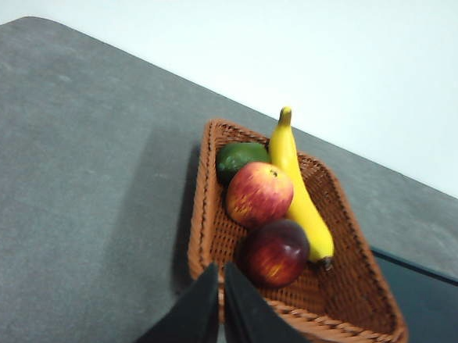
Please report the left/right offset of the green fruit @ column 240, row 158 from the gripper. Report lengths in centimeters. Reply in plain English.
To line the gripper up with the green fruit @ column 240, row 158, it needs to move 2.1 cm to the right.
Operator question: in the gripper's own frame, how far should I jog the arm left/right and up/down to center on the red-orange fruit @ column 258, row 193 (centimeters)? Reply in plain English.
The in-plane displacement from the gripper axis to the red-orange fruit @ column 258, row 193 amounts to 3.6 cm to the right and 6.1 cm down.
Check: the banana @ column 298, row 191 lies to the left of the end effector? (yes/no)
no
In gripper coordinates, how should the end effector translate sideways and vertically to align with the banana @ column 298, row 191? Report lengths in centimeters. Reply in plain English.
In the gripper frame, pointing the fingers straight at the banana @ column 298, row 191 calls for a shift of 9.2 cm to the right and 8.2 cm down.
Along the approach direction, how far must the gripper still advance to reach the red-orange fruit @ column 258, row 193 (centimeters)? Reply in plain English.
Counting only the direction the gripper points, the red-orange fruit @ column 258, row 193 is ahead of the jaw tips by 23.2 cm.
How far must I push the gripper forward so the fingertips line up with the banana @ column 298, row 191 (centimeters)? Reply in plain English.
Counting only the direction the gripper points, the banana @ column 298, row 191 is ahead of the jaw tips by 29.3 cm.
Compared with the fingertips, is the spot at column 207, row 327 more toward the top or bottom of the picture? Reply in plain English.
The spot at column 207, row 327 is nearer the bottom of the picture than the fingertips.
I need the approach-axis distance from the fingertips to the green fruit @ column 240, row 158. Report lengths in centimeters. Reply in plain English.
Looking down the gripper's axis, the fingertips are behind the green fruit @ column 240, row 158 by 30.0 cm.
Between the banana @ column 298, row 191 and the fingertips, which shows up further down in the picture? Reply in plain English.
In the picture, the fingertips appear further down.
